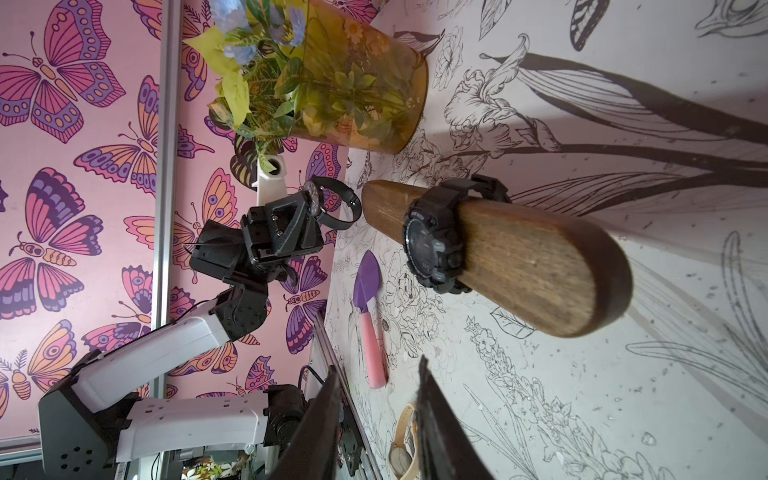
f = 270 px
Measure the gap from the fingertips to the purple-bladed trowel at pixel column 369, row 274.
364 mm.
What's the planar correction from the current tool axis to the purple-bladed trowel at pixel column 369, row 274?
16 mm to the left and 172 mm down.
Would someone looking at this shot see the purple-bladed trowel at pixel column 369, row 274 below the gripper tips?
No.
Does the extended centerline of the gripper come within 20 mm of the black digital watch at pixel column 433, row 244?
No.
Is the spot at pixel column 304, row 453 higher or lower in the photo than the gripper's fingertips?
Lower.
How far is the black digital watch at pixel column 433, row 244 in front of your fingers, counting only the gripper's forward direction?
82 mm.
